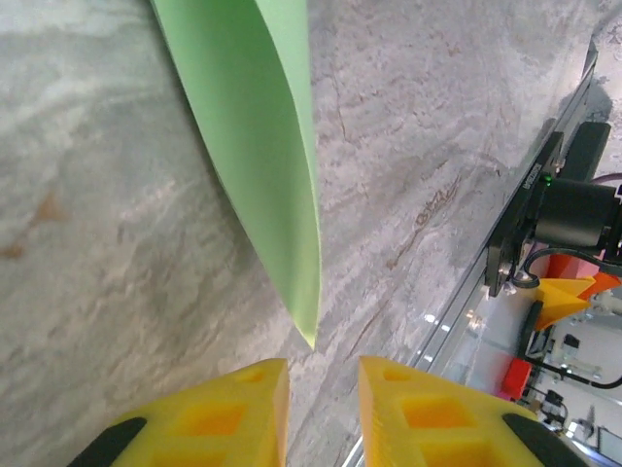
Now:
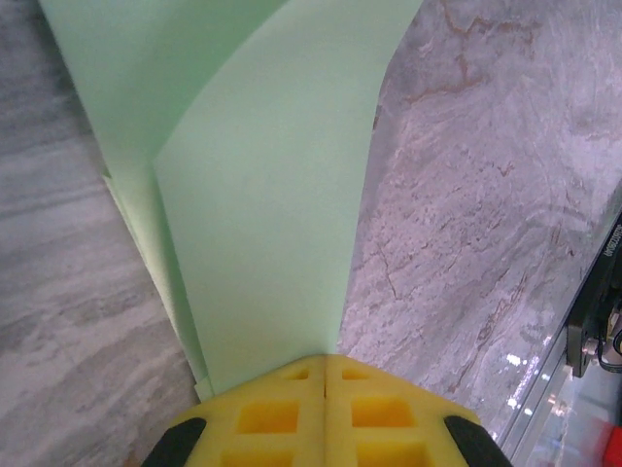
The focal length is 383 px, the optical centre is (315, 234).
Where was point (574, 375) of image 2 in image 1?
[490, 294]
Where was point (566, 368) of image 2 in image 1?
[483, 288]
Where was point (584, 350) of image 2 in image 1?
[500, 270]
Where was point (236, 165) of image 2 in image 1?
out of view
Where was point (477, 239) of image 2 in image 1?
[422, 113]
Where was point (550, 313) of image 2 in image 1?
[476, 226]
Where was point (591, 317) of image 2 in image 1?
[508, 241]
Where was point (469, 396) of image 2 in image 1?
[404, 280]
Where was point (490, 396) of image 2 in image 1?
[421, 288]
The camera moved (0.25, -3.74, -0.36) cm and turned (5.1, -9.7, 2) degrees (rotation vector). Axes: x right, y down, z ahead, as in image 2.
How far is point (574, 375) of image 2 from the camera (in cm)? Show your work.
Same point in image 1: (490, 294)
Lens distortion: small
With the camera's turn undone = (490, 294) rotated by (-5.1, 9.7, -2) degrees = (583, 329)
Disparity in y = 329 - 375 = -46 px
Pixels from centre = 329 - 234 = 95 px
Depth = (focal length * move down - pixels from centre * move ahead) / disparity = (383 * (-3.74) - 95 * (-0.36)) / (-46) = (-1432.42 - (-34.2)) / (-46) = -1398.22 / (-46) = 30.4 cm
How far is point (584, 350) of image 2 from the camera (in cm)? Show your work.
Same point in image 1: (500, 270)
Lens distortion: small
With the camera's turn undone = (500, 270) rotated by (-5.1, 9.7, -2) degrees = (593, 302)
Disparity in y = 302 - 350 = -48 px
Pixels from centre = 302 - 234 = 68 px
Depth = (focal length * move down - pixels from centre * move ahead) / disparity = (383 * (-3.74) - 68 * (-0.36)) / (-48) = (-1432.42 - (-24.48)) / (-48) = -1407.94 / (-48) = 29.3 cm
